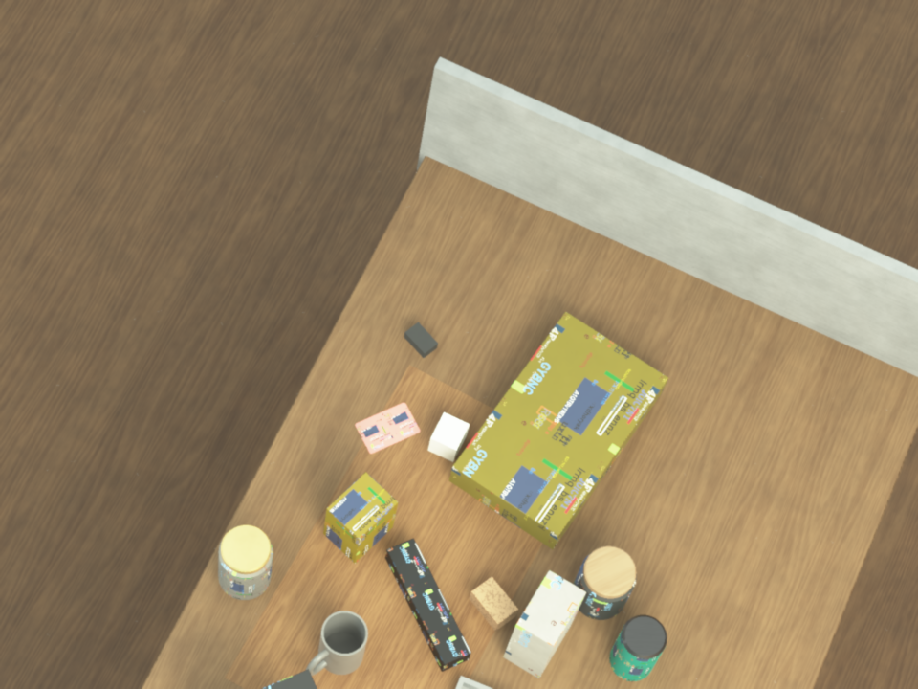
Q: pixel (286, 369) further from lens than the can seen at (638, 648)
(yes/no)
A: Yes.
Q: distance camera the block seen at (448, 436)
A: 3.58 metres.
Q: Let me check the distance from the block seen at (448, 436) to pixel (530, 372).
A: 0.16 metres.
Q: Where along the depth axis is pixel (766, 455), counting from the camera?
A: 3.68 metres.
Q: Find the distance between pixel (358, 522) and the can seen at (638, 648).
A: 0.44 metres.
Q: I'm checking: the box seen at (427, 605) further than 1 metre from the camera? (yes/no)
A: Yes.
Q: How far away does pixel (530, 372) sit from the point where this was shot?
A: 3.63 metres.
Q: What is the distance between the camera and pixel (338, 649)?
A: 3.48 metres.
